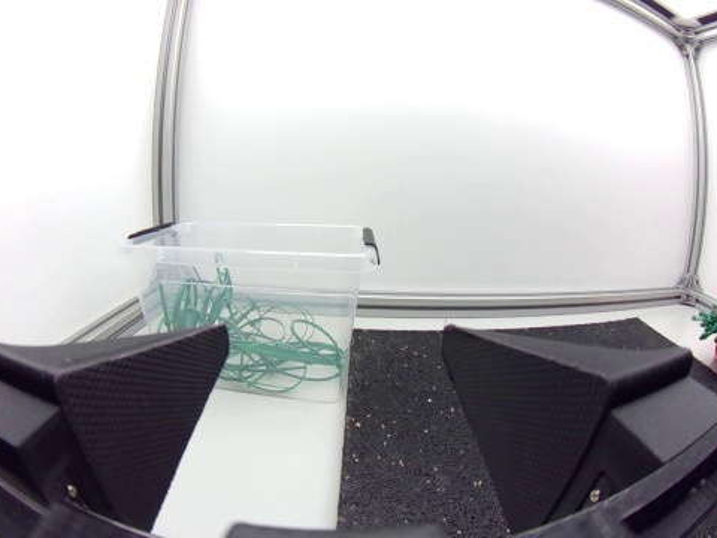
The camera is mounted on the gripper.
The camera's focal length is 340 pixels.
**Question:** What's the camera depth reading for point [507, 320]? (in inches) Round it. Tell me briefly.
**Answer:** Somewhere near 23 in.

**Question:** please estimate depth for point [590, 81]
(in inches) Round it. Tell me briefly.
**Answer:** It's about 21 in away.

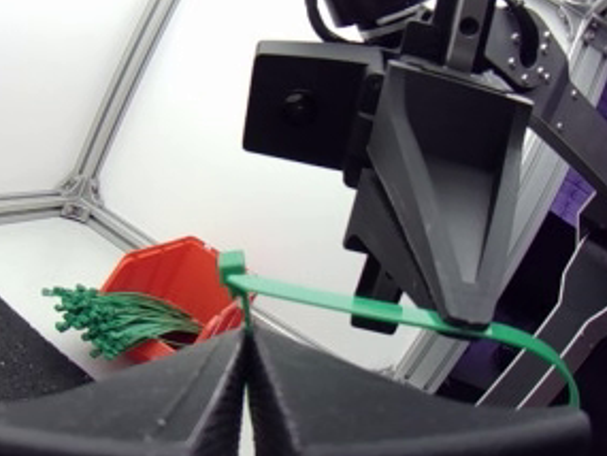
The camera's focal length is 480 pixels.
**Question:** What's the camera depth reading for point [88, 43]? (in inches) Round it. Tell me briefly.
**Answer:** Somewhere near 29 in.

**Question:** please estimate depth for point [182, 258]
(in inches) Round it. Tell me briefly.
**Answer:** It's about 29 in away.

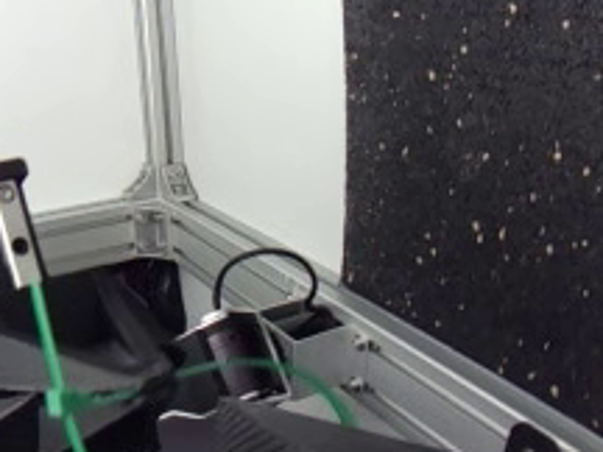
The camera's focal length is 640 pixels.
**Question:** What's the camera depth reading for point [104, 403]? (in inches) Round it. Tell me briefly.
**Answer:** Somewhere near 6 in.

**Question:** please estimate depth for point [389, 227]
(in inches) Round it. Tell me briefly.
**Answer:** It's about 20 in away.

